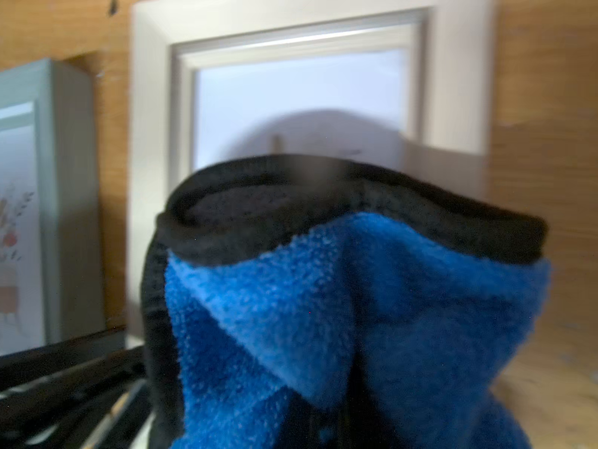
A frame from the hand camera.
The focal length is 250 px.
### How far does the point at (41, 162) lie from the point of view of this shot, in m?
0.14

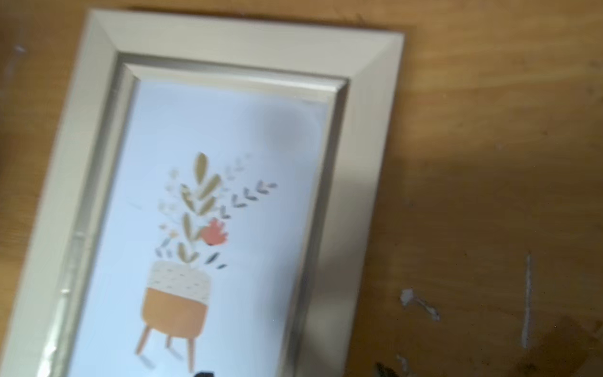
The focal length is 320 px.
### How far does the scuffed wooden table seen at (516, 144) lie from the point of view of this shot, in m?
0.13

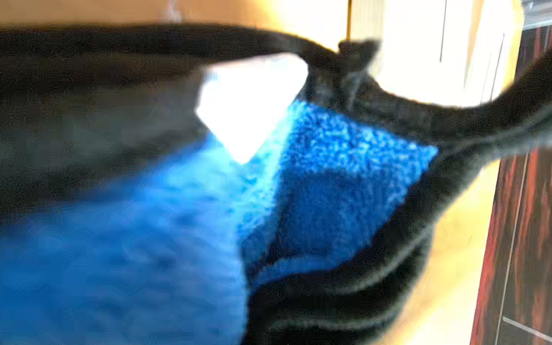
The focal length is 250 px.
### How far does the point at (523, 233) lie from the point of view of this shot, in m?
0.55

